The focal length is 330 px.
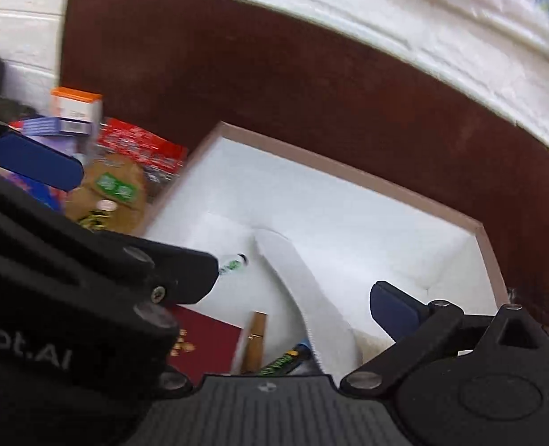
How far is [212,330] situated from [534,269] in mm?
429

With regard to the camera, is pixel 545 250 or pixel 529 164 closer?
pixel 529 164

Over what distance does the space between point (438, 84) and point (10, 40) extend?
1.807 ft

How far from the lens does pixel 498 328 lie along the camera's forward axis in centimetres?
7.1

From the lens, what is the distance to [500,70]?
0.861ft

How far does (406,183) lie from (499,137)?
0.386 ft

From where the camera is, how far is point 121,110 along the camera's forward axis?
340mm

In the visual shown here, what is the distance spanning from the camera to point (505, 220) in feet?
1.086

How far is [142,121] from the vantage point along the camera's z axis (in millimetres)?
344

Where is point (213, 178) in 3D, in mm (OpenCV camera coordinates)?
(-63, -46, 341)

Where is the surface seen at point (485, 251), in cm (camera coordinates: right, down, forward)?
(22.3, 3.4, 30.2)

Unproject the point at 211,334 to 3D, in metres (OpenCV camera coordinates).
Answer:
(-0.049, 0.088, 0.250)

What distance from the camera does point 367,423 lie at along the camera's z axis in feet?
0.153

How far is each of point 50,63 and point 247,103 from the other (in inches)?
11.15

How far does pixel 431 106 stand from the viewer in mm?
281

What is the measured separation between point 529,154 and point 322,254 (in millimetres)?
271

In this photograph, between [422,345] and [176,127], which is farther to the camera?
[176,127]

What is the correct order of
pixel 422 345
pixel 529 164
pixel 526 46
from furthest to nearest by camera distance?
1. pixel 529 164
2. pixel 526 46
3. pixel 422 345

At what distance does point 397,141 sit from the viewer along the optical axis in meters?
0.309

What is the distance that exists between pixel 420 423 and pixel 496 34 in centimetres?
35.9

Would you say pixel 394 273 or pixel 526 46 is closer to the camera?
pixel 526 46

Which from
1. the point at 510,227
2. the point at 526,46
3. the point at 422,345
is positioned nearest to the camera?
the point at 422,345

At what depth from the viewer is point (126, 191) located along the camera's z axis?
30.8 centimetres
